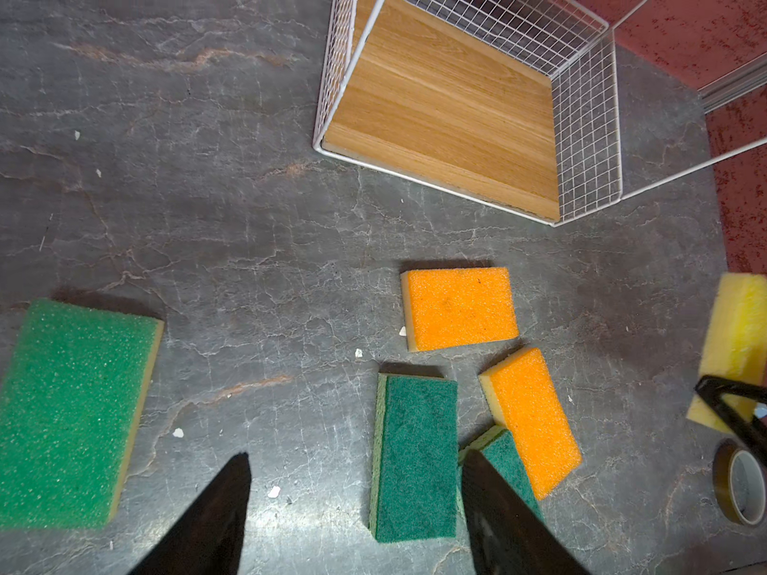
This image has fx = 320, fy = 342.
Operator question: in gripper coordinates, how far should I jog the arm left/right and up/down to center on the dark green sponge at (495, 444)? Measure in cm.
right 12.9 cm / down 16.6 cm

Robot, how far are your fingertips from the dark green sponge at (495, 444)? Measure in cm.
25.3 cm

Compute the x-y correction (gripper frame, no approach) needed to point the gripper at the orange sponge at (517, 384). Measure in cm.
right 16.1 cm / down 13.4 cm

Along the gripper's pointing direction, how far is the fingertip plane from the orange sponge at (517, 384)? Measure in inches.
7.0 in

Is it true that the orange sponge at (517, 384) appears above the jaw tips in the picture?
yes

